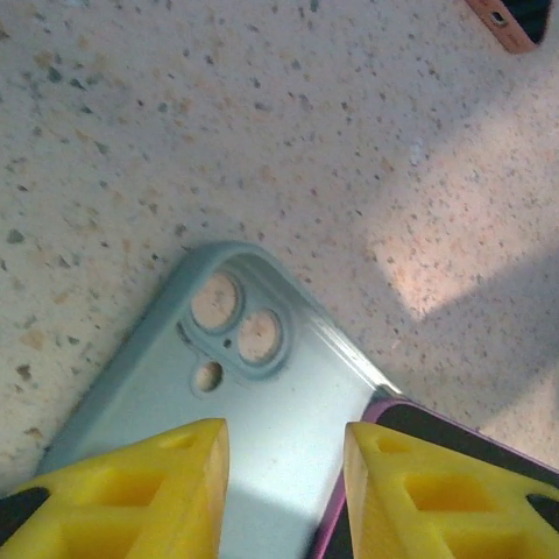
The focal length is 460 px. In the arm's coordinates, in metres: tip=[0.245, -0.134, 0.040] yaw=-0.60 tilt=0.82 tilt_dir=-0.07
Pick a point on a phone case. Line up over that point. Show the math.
Phone case: at (184, 369)
Where the gripper would land: (206, 405)
Error right in the picture: about -0.006 m
Error up in the picture: about 0.010 m
Picture right, in the arm's axes = (cos(yaw), sin(yaw)) = (cos(-0.60), sin(-0.60)) = (0.825, -0.565)
Picture up, in the arm's axes = (-sin(yaw), cos(yaw)) = (0.565, 0.825)
Move = error right * picture right + error up * picture up = -0.006 * (0.825, -0.565) + 0.010 * (0.565, 0.825) = (0.001, 0.012) m
Target = tip + move = (0.245, -0.134) + (0.001, 0.012) = (0.246, -0.122) m
Distance to move = sqrt(0.001^2 + 0.012^2) = 0.012 m
Already lined up (within 0.02 m)? 0.012 < 0.02, so yes
